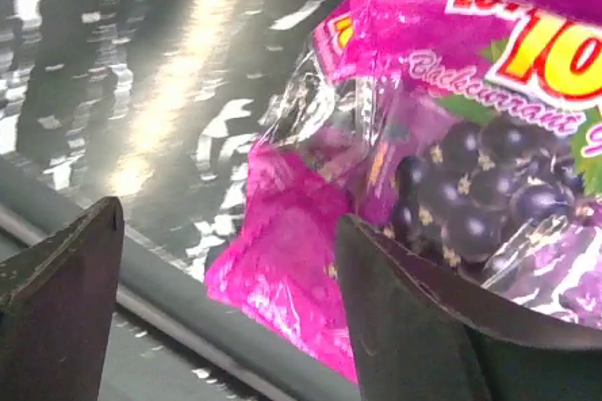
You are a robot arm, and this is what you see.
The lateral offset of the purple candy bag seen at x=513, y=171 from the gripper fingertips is 7.6 cm to the right.
